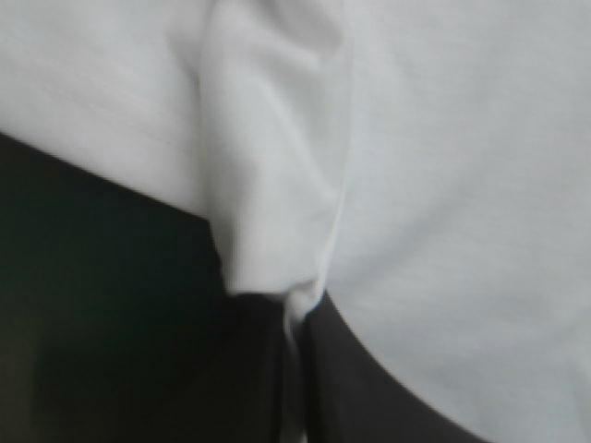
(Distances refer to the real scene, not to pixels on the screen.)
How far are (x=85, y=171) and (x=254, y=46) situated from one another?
0.171 ft

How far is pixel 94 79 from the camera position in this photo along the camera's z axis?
0.110m

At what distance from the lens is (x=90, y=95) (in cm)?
10.9

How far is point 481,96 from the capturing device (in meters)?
0.139

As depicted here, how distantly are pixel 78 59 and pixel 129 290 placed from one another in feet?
0.189

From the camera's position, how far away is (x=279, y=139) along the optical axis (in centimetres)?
11.6

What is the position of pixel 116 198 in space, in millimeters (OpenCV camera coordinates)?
(-44, 0, 116)

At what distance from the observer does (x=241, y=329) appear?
0.093 metres

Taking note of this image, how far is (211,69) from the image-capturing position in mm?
113

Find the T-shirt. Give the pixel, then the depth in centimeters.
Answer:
[443,185], 13.5 centimeters

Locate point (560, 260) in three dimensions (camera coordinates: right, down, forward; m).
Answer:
(0.082, 0.019, 0.141)

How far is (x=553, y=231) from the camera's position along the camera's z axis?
14.2 cm

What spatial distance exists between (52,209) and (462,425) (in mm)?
126

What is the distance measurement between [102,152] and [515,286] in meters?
0.122

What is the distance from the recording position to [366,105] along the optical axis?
0.131 m
